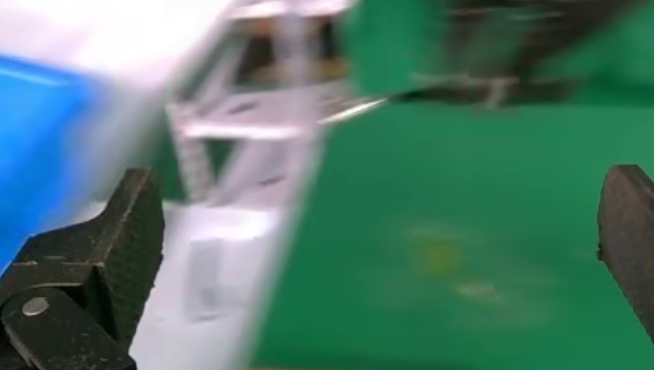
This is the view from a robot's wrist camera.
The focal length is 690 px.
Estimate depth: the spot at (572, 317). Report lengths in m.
Close to 0.60 m.
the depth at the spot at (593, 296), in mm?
It's about 610 mm away.
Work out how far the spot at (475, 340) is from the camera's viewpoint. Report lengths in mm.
Approximately 592 mm.
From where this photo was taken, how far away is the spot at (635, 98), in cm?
82 cm, roughly.
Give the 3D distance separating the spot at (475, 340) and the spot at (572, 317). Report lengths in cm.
Around 9 cm, point to point.
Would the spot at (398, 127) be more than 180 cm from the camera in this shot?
no
